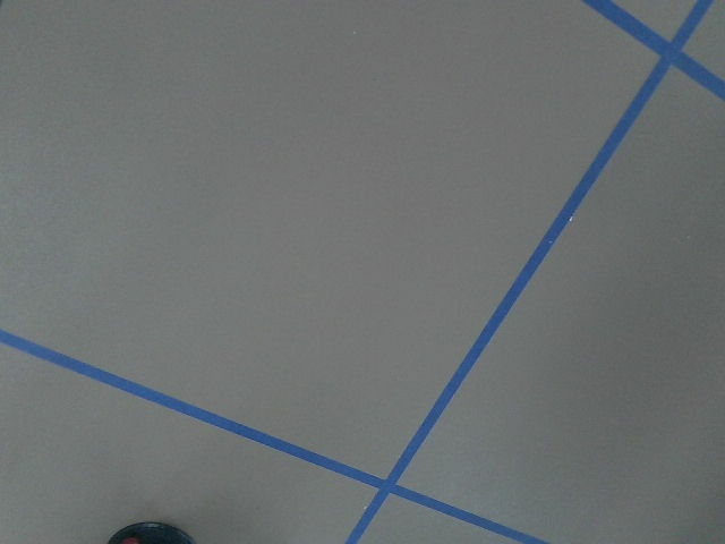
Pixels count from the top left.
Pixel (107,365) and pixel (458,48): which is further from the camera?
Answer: Pixel (107,365)
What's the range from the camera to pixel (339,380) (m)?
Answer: About 0.422 meters
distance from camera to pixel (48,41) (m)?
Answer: About 0.328 meters
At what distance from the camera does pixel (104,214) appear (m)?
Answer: About 0.366 meters
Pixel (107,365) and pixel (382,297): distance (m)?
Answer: About 0.217 meters
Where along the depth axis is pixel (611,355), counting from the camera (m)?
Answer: About 0.433 meters
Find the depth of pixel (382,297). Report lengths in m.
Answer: About 0.401 meters
